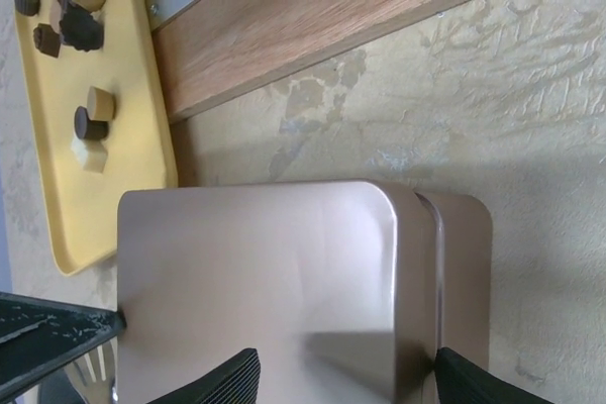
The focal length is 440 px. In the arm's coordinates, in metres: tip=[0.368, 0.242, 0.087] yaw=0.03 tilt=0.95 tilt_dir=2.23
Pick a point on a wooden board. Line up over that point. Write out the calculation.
Wooden board: pixel (234, 44)
Where the gripper would land: (347, 356)
Gap right in the image ≈ -0.128 m
Gap up in the image ≈ 0.157 m
Image right, in the arm's axes = (cos(yaw), sin(yaw)) = (cos(0.03), sin(0.03)) = (1.000, 0.030)
Image up, in the arm's axes = (-sin(yaw), cos(yaw)) = (-0.030, 1.000)
Move = gap right × image right + gap up × image up = -0.128 × (1.000, 0.030) + 0.157 × (-0.030, 1.000) = (-0.133, 0.153) m
New position = tip + move = (0.368, 0.242) + (-0.133, 0.153) = (0.235, 0.395) m
Distance to move = √((-0.133)² + 0.153²) = 0.203 m
Lined up already (within 0.02 m)? 0.203 ≥ 0.02, so no
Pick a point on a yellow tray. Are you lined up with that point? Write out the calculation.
Yellow tray: pixel (83, 194)
Where the gripper would land: (347, 356)
Gap right in the image ≈ -0.345 m
Gap up in the image ≈ 0.081 m
Image right, in the arm's axes = (cos(yaw), sin(yaw)) = (cos(0.03), sin(0.03)) = (1.000, 0.030)
Image up, in the arm's axes = (-sin(yaw), cos(yaw)) = (-0.030, 1.000)
Move = gap right × image right + gap up × image up = -0.345 × (1.000, 0.030) + 0.081 × (-0.030, 1.000) = (-0.347, 0.071) m
New position = tip + move = (0.368, 0.242) + (-0.347, 0.071) = (0.021, 0.313) m
Distance to move = √((-0.347)² + 0.071²) = 0.354 m
Lined up (within 0.02 m)? 0.354 ≥ 0.02, so no
